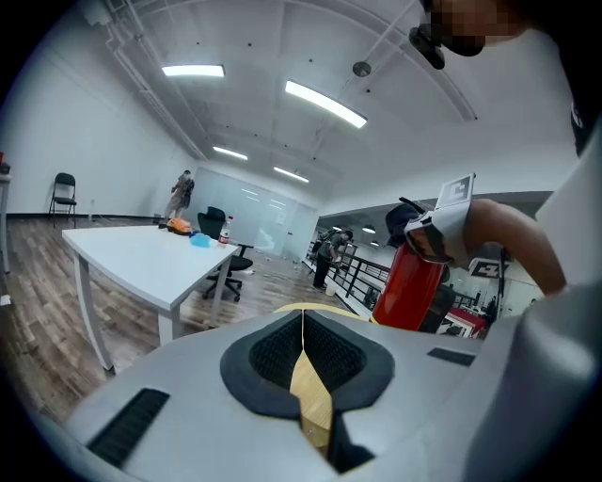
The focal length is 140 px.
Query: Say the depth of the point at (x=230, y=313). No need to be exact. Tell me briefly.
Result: The depth of the point at (x=230, y=313) is 137 centimeters.
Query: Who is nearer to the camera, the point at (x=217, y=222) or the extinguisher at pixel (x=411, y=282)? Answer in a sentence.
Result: From the camera's viewpoint, the closer of the point at (x=217, y=222) and the extinguisher at pixel (x=411, y=282) is the extinguisher at pixel (x=411, y=282).
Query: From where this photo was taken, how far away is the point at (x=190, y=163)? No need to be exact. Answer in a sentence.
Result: Looking through the camera, the point at (x=190, y=163) is about 429 centimeters away.
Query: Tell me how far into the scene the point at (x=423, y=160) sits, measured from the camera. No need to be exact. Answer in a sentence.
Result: The point at (x=423, y=160) has a depth from the camera of 185 centimeters.
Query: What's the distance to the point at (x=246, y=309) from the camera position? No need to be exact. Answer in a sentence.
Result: The distance between the lens and the point at (x=246, y=309) is 156 centimeters.
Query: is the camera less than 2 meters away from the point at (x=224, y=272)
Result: Yes.
